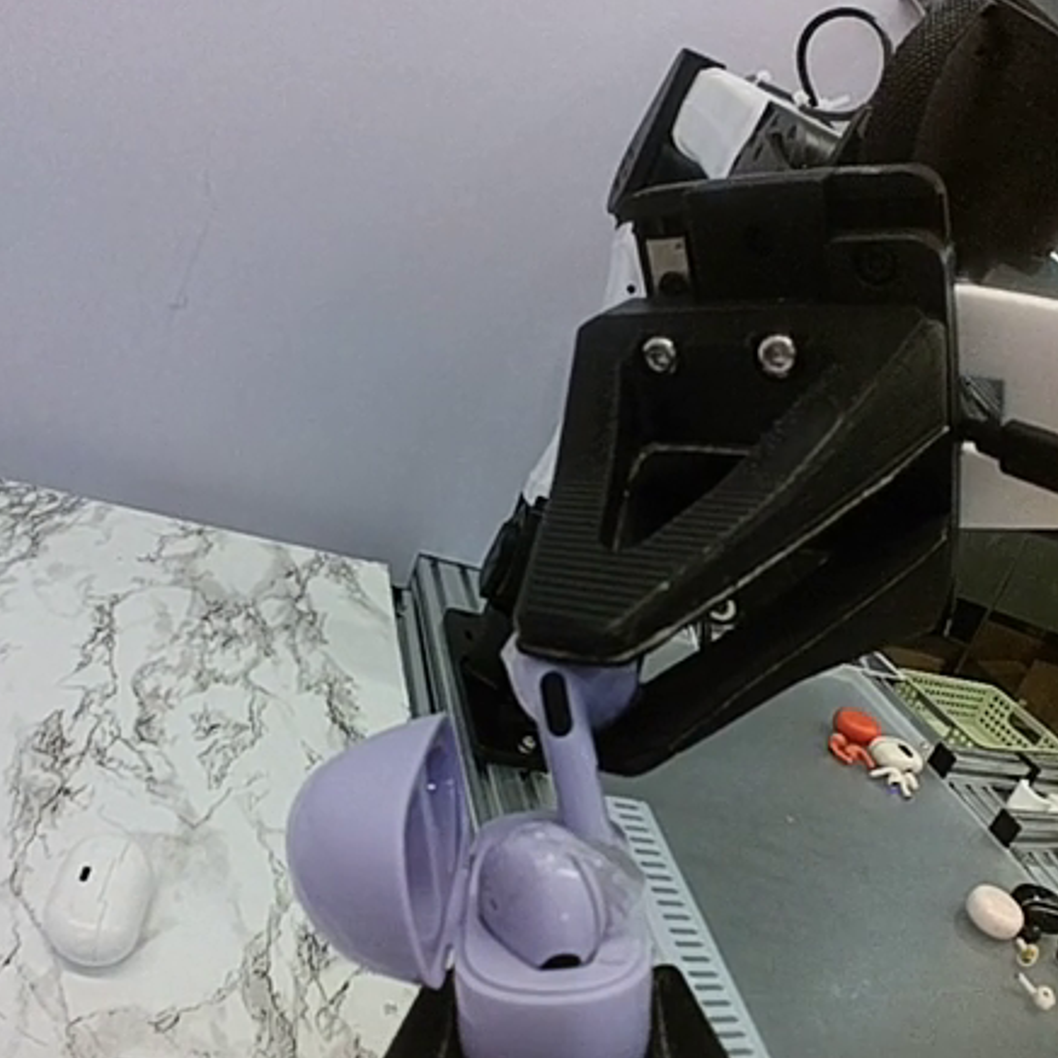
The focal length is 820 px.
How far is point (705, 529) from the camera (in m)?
0.102
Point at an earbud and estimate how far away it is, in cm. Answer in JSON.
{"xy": [541, 901], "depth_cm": 7.5}
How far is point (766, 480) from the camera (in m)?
0.105
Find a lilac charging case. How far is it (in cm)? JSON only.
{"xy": [383, 851], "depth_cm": 7.6}
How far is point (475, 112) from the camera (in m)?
0.614
